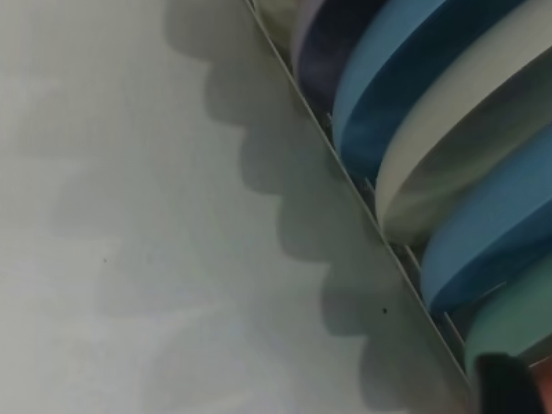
How far do you reckon the surface at (489,76) is from the surface at (315,320)? Spell it out. Answer: Fourteen centimetres.
Find the depth of the surface at (44,239). Spell it out. Answer: Thirty-two centimetres.
Camera distance of the surface at (489,76)? Spell it out. Answer: Twenty-six centimetres.
How far apart, point to point, are the surface at (2,140) and the surface at (44,239)? Spell it out. Answer: Four centimetres.
What is the distance between the camera and the surface at (2,140)? Spell it out. Answer: Thirty-three centimetres.
